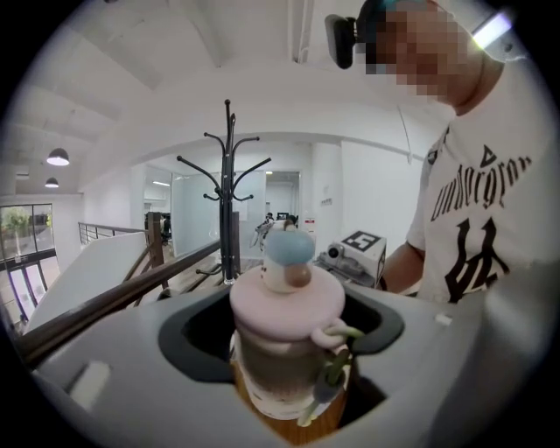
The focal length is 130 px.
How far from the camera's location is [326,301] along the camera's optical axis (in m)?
0.079

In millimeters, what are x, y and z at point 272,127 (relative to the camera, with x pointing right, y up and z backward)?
(-113, 1047, -1270)

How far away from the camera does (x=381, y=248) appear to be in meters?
0.173

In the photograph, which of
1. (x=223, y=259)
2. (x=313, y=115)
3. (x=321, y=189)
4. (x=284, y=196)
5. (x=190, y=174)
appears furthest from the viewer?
(x=284, y=196)

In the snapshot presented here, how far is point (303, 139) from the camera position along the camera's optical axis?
55.47 inches

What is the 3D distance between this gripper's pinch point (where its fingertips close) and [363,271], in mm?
138

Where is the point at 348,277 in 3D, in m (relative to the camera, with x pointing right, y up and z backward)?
(0.096, -0.082, -0.174)

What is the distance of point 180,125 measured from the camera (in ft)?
4.221

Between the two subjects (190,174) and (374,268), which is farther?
(190,174)

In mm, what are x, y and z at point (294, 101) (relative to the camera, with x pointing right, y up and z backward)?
(137, 1427, -1241)

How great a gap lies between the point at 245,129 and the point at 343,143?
113.2 cm

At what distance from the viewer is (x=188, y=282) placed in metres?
2.041

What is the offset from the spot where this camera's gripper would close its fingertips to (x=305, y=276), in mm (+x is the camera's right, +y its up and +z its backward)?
(6, 20, 32)

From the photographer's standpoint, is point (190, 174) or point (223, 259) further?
point (190, 174)

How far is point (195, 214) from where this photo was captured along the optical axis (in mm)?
3356

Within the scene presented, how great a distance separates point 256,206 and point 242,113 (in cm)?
226.8

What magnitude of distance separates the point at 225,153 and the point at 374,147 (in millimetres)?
1726

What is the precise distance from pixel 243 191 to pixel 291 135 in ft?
7.462

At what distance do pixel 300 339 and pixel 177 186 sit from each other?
4373mm

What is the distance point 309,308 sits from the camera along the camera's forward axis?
7.4 cm

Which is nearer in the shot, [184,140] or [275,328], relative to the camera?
[275,328]

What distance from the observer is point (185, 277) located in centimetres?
216.1

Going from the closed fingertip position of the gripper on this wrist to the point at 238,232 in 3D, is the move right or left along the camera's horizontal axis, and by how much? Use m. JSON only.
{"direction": "left", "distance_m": 0.550}

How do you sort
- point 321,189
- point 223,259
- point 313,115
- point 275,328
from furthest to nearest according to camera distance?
point 321,189, point 313,115, point 223,259, point 275,328

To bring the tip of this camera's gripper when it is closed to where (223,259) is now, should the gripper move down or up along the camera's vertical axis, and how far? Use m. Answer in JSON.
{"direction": "down", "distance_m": 0.113}

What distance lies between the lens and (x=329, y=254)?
0.688 feet

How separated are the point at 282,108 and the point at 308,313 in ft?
5.926
